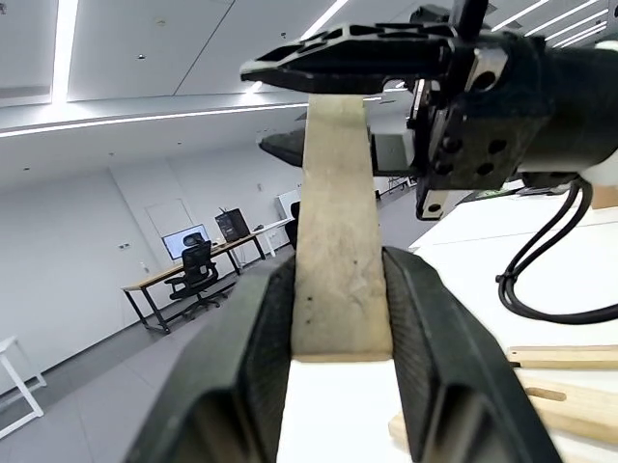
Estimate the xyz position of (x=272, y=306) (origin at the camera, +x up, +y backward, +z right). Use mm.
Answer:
(-14, -70, -11)

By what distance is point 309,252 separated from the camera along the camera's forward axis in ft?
0.32

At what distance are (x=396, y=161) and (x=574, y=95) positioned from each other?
0.08m

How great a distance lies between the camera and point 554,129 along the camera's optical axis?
137 mm

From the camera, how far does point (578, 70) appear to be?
0.13 meters

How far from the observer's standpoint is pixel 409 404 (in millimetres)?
67

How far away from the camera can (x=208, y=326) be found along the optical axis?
63mm

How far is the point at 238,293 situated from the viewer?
2.78 inches

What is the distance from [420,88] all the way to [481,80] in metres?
0.04

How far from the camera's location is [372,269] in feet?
0.30

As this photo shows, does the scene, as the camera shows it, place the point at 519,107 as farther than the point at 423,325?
Yes

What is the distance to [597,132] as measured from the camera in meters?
0.14

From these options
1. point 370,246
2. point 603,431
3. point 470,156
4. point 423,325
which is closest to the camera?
point 423,325

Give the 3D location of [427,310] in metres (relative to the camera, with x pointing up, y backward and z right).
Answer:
(-0.014, -0.064, 0.024)

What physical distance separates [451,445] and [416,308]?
0.03 m

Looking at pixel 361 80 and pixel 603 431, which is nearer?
pixel 361 80

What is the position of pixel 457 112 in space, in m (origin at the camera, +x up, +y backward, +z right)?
(0.055, -0.120, 0.056)

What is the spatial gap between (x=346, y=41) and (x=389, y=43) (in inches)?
0.74

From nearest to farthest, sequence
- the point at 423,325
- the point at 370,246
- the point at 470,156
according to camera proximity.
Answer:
the point at 423,325
the point at 370,246
the point at 470,156

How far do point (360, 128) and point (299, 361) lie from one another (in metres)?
0.10

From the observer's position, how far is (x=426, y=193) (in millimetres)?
155

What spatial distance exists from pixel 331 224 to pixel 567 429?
277mm

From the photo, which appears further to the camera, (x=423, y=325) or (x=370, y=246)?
(x=370, y=246)
